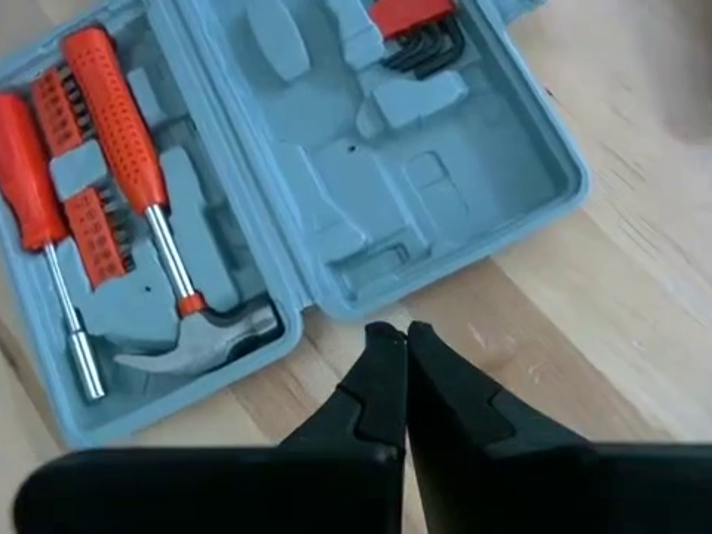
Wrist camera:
**What depth would a depth sensor at the camera report for the hammer near x=131, y=137?
Options: 42 cm | 23 cm | 13 cm | 7 cm**
23 cm

**Depth of the surface at x=527, y=79 from the viewer?
Options: 12 cm | 20 cm | 33 cm**
20 cm

**What's the range from the camera to the surface at x=393, y=117?
Options: 74 cm | 22 cm | 49 cm | 32 cm**
22 cm

**If I'm looking through this camera, how far away is the surface at x=316, y=223?
Options: 22 cm | 45 cm**
22 cm

**how far away is the surface at x=8, y=180 from the camera in this shot
Options: 24 cm | 52 cm | 111 cm | 240 cm**
24 cm

**i need the depth for the surface at x=511, y=22
Options: 23 cm | 3 cm | 11 cm | 6 cm**
23 cm

**Please report the distance between the lens and the surface at x=166, y=347.
Options: 22 cm | 12 cm**
22 cm

**Where along the depth axis is the surface at x=417, y=270, counting from the camera?
Options: 45 cm | 21 cm**
21 cm

